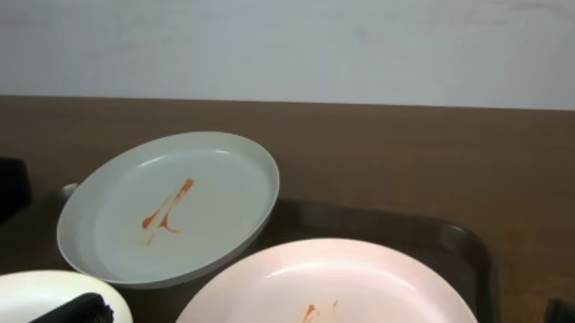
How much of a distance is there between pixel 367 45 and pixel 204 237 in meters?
0.350

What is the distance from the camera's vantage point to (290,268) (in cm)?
33.5

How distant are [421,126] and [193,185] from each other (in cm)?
29.0

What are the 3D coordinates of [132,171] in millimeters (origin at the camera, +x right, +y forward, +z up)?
(-152, 458, -9)

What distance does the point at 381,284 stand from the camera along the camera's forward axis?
0.315 m

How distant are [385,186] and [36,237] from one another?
323 mm

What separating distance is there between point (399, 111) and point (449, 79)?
0.078 meters

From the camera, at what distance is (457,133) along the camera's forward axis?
53.3 centimetres

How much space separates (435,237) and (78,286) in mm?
270

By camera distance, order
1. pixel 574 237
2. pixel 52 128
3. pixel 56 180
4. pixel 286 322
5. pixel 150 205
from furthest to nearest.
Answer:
1. pixel 52 128
2. pixel 56 180
3. pixel 150 205
4. pixel 574 237
5. pixel 286 322

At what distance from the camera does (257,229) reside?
36.8 centimetres

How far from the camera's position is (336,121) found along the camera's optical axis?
1.926 feet

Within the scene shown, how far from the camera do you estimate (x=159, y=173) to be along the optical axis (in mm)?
457

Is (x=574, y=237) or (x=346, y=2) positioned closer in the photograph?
(x=574, y=237)

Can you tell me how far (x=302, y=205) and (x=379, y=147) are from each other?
15.1cm

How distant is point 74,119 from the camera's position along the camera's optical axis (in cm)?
65.9

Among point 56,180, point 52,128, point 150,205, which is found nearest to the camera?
point 150,205

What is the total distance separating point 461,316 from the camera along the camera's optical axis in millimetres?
276

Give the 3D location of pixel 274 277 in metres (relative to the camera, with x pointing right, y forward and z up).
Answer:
(-0.009, 0.330, -0.084)

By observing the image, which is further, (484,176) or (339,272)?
(484,176)

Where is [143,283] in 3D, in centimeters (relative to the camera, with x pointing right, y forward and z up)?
(-10.2, 33.2, -8.7)

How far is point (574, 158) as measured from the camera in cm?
46.1

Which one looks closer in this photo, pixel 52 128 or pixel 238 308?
pixel 238 308
